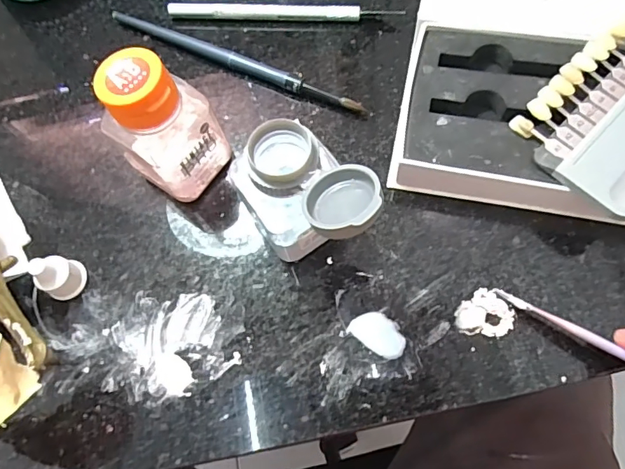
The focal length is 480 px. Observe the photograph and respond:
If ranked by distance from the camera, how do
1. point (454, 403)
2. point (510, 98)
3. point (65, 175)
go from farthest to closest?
point (65, 175) > point (510, 98) > point (454, 403)

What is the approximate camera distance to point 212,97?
27.2 centimetres

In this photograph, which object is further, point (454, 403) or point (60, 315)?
point (60, 315)

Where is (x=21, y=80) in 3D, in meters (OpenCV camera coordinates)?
(-0.174, -0.092, 0.289)

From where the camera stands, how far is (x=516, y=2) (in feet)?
0.832

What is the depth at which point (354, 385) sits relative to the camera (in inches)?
8.49

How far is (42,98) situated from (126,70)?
0.122 meters

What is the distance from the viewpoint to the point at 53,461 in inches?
8.49

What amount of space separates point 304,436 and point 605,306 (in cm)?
14.9

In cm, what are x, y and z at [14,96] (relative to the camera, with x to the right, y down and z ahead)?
(-17.6, -8.1, 28.4)

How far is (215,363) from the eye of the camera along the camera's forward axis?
8.81 inches

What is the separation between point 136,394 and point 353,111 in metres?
0.180

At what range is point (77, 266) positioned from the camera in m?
0.240

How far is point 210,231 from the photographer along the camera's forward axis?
0.248 metres

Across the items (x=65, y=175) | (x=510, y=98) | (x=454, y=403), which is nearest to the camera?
(x=454, y=403)

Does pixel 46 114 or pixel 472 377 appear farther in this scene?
pixel 46 114

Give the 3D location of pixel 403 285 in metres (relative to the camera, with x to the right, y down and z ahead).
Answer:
(0.044, 0.024, 0.229)

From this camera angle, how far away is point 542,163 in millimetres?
215

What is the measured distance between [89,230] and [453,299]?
0.189 metres

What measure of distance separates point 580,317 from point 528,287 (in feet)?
0.084

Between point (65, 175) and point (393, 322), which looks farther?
point (65, 175)

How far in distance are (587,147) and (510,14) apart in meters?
0.087

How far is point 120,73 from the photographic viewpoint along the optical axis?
0.194 m
